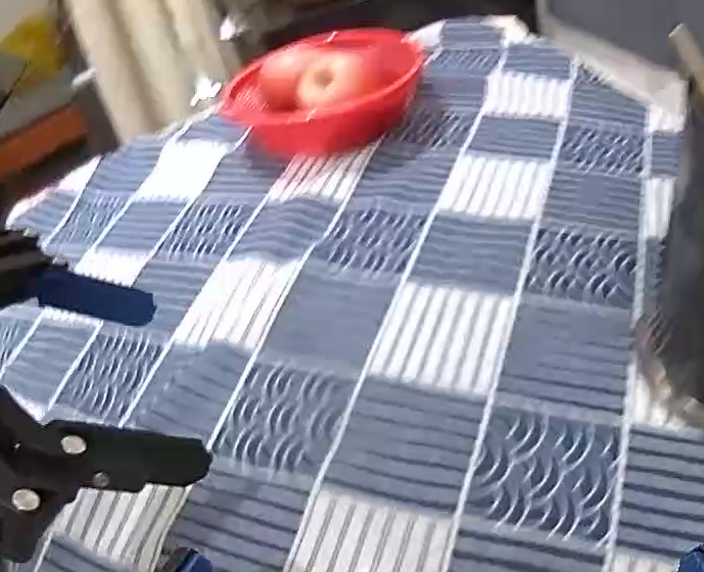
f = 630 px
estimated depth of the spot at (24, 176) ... 229.3 centimetres.
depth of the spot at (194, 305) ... 43.1 centimetres.
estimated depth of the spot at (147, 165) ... 59.8 centimetres.
